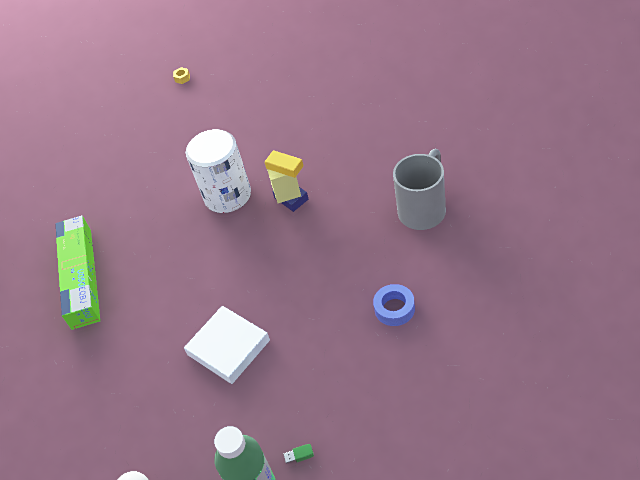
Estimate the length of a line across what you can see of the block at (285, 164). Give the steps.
True span ≈ 5.1 cm
Edge pixels: (267, 159), (300, 169)
Span in pixels = sqrt((300 - 267)^2 + (169 - 159)^2) = 34 px
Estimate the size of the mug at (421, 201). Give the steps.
True span ≈ 10.5 cm
Edge pixels: (416, 154), (425, 229)
Span in pixels = sqrt((425 - 416)^2 + (229 - 154)^2) = 76 px
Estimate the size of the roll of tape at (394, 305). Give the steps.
True span ≈ 5.7 cm
Edge pixels: (394, 284), (394, 325)
Span in pixels = 325 - 284 = 41 px
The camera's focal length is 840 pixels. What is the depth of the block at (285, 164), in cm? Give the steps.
Depth = focal length * true span / span in pixels = 840 * 5.1 / 34 = 126.0 cm
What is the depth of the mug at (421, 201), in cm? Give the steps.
Depth = focal length * true span / span in pixels = 840 * 10.5 / 76 = 116.1 cm
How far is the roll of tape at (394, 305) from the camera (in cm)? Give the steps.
Depth = focal length * true span / span in pixels = 840 * 5.7 / 41 = 116.8 cm
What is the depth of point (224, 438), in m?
0.88
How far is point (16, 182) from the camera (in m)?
1.38
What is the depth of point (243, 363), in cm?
108.3
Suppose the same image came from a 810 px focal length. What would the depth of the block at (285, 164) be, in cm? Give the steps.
Depth = focal length * true span / span in pixels = 810 * 5.1 / 34 = 121.5 cm
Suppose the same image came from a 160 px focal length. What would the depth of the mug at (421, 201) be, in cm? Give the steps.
Depth = focal length * true span / span in pixels = 160 * 10.5 / 76 = 22.1 cm
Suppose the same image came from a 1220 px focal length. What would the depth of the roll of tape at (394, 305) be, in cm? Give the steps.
Depth = focal length * true span / span in pixels = 1220 * 5.7 / 41 = 169.6 cm
